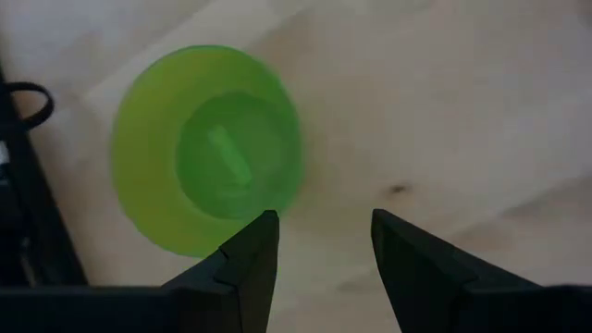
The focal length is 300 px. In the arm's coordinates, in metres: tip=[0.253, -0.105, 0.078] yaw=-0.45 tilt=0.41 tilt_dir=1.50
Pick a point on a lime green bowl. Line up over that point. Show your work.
Lime green bowl: at (208, 153)
Where the gripper would land: (335, 202)
Offset right in the picture ~ -0.090 m
Offset up in the picture ~ 0.034 m
Picture right, in the arm's axes = (cos(yaw), sin(yaw)) = (cos(-0.45), sin(-0.45)) = (0.900, -0.435)
Picture up, in the arm's axes = (-sin(yaw), cos(yaw)) = (0.435, 0.900)
Move = offset right * picture right + offset up * picture up = -0.090 * (0.900, -0.435) + 0.034 * (0.435, 0.900) = (-0.066, 0.070) m
Target = tip + move = (0.253, -0.105) + (-0.066, 0.070) = (0.187, -0.035) m
Length of the move = sqrt((-0.066)**2 + 0.070**2) = 0.096 m
Lined up already (within 0.02 m)? 0.096 >= 0.02, so no
